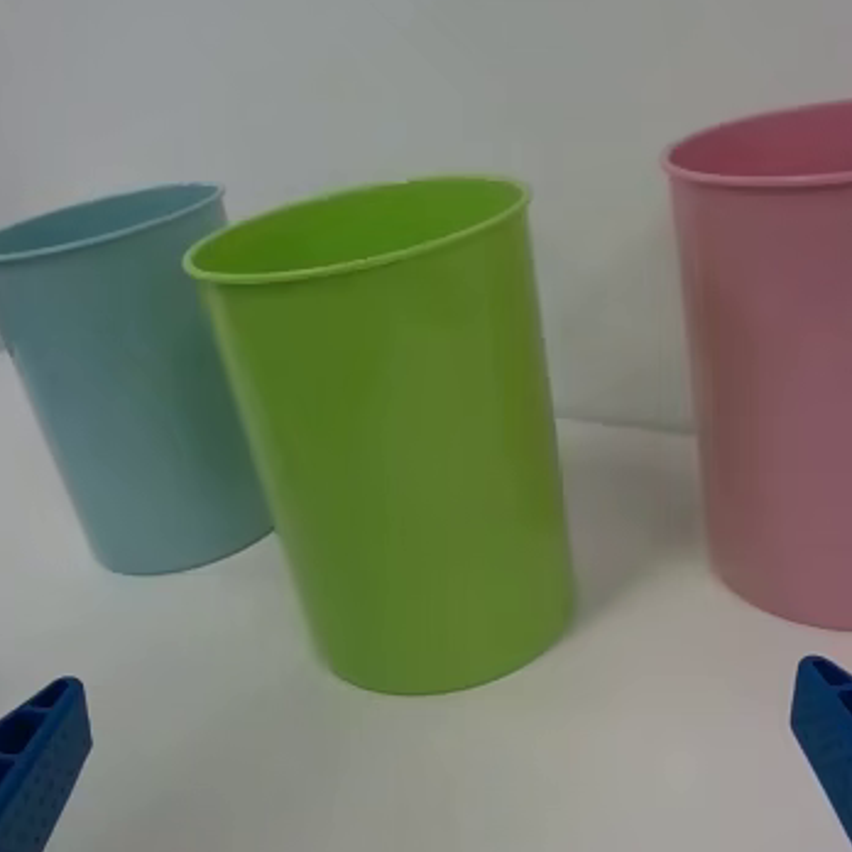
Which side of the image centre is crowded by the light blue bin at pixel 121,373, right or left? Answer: left
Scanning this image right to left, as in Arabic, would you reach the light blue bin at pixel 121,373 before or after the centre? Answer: after
